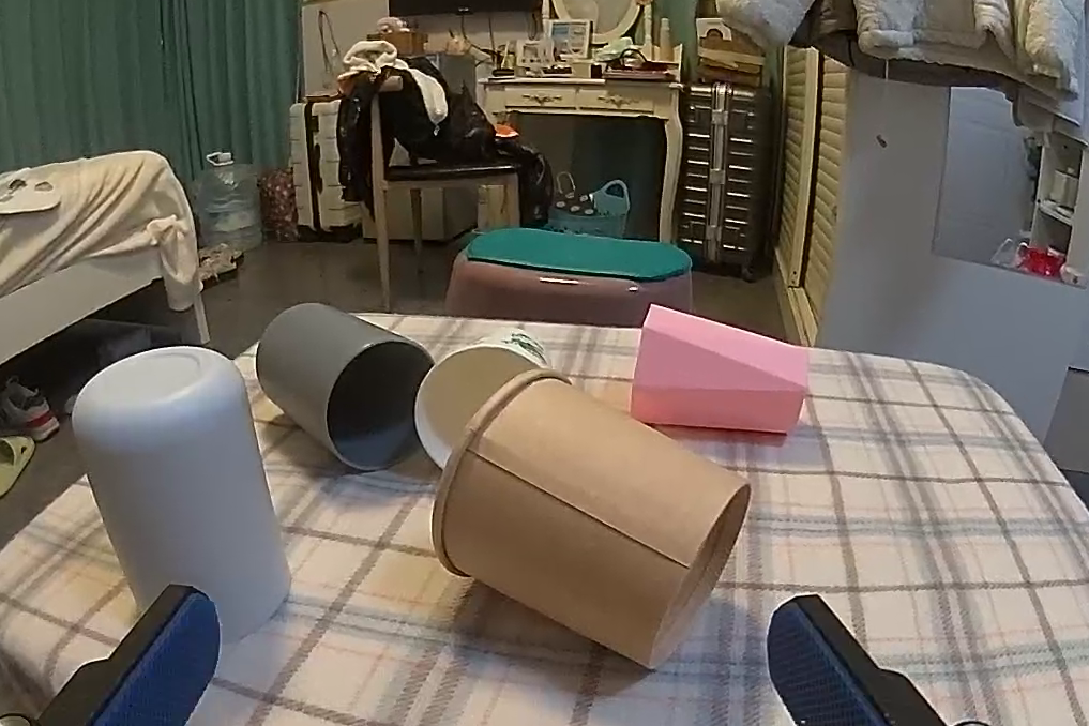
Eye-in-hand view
the pink cup at [717, 371] physical width = 6.0 cm
real distance the pink cup at [717, 371] to the white paper cup at [460, 387] = 14.1 cm
